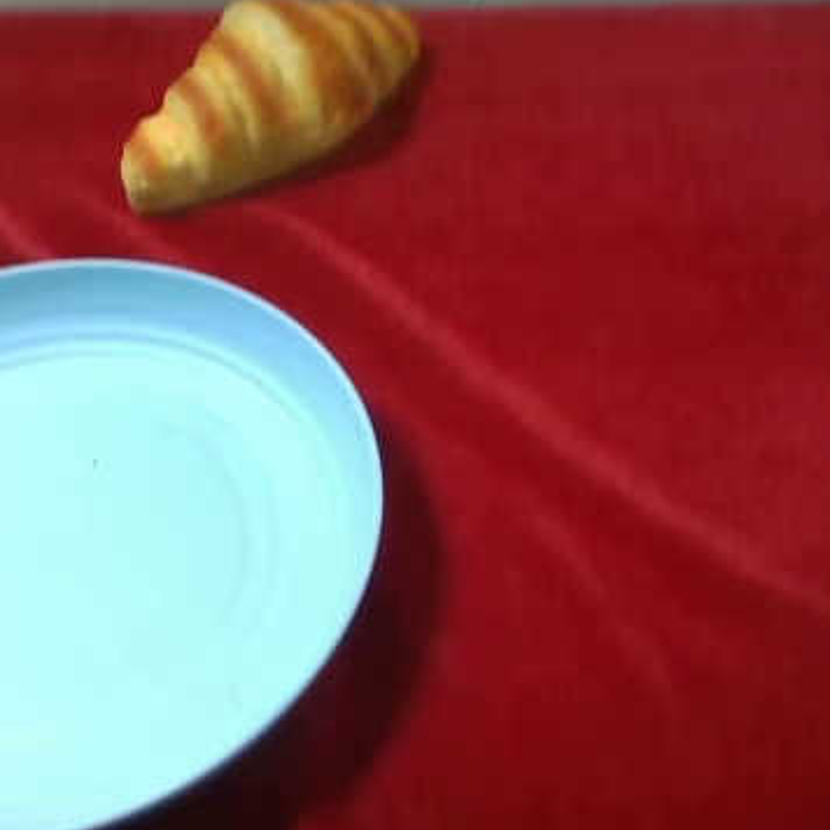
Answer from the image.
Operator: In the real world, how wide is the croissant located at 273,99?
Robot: 7.6 cm.
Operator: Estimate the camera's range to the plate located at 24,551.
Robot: 46.8 cm.
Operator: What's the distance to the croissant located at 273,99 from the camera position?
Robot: 57.5 cm.
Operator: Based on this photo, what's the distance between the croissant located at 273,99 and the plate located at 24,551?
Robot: 21.5 cm.
